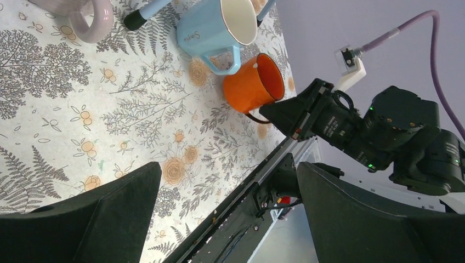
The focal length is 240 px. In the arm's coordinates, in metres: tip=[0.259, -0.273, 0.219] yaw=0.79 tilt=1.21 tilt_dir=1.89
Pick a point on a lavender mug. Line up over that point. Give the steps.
Lavender mug: at (102, 27)
Where the gripper would land: (97, 161)
Error right in the picture ~ -0.031 m (measured in the arm's xy plane; from this camera angle, the point appears right of the landing spot)
Error up in the picture ~ 0.131 m
Picture right, in the arm's axes = (cos(yaw), sin(yaw)) = (cos(0.79), sin(0.79)) = (0.704, 0.710)
Picture up, in the arm's axes = (-sin(yaw), cos(yaw)) = (-0.710, 0.704)
Move = error right * picture right + error up * picture up = -0.031 * (0.704, 0.710) + 0.131 * (-0.710, 0.704) = (-0.115, 0.070) m
Goal = tip + move = (0.259, -0.273) + (-0.115, 0.070) = (0.144, -0.203) m
Length of the move = sqrt((-0.115)**2 + 0.070**2) = 0.135 m
Lined up already (within 0.02 m)? 0.135 >= 0.02, so no
